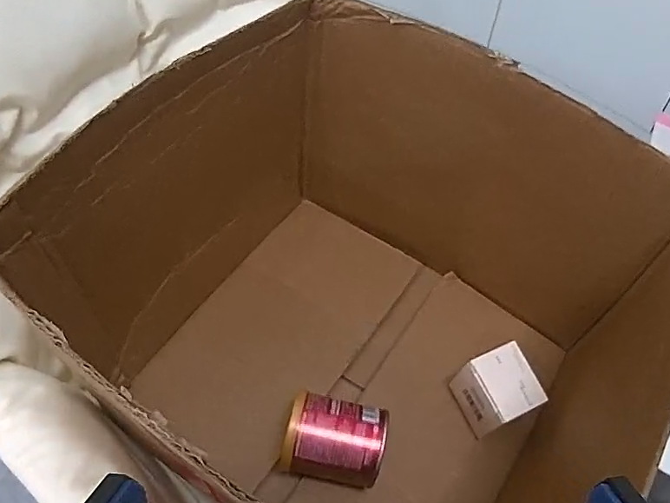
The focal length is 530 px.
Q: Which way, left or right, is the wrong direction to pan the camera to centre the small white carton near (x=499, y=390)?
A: Left.
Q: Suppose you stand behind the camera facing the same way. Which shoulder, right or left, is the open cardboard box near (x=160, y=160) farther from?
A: Right.
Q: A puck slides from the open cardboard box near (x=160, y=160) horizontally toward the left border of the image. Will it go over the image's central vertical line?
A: No.
